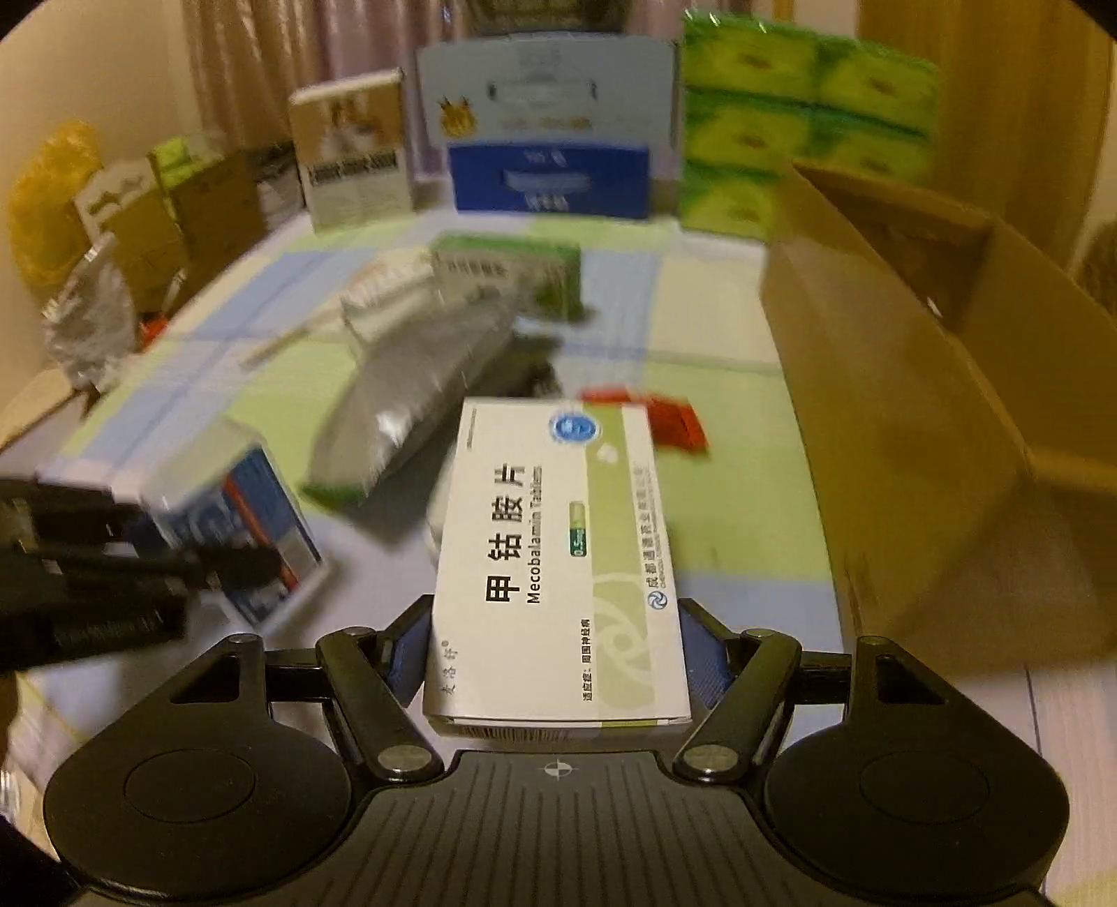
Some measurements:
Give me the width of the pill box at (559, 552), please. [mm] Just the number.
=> 60
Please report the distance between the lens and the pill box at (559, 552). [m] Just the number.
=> 0.133
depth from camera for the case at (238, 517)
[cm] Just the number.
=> 17.7
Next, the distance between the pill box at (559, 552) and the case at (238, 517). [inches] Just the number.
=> 5.2
